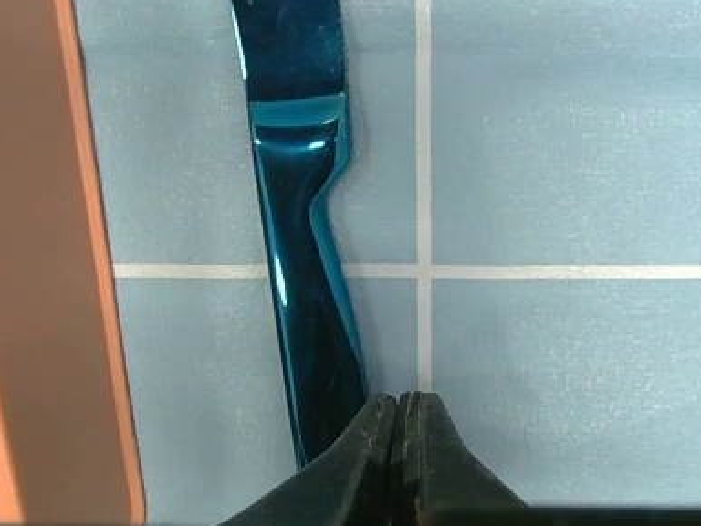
camera depth of the spot at pixel (x=6, y=294): 12.9 centimetres
the spot at pixel (x=378, y=125) camera depth: 14.3 centimetres
the spot at pixel (x=73, y=477) distance to camera: 14.6 centimetres
camera-to-spot at pixel (x=526, y=21) distance: 13.6 centimetres
the spot at pixel (x=77, y=254) ↔ the spot at pixel (x=6, y=294) distance: 2.2 centimetres
farther one between the spot at pixel (x=77, y=254) and the spot at pixel (x=0, y=39): The spot at pixel (x=77, y=254)
the spot at pixel (x=439, y=68) observed depth: 14.0 centimetres
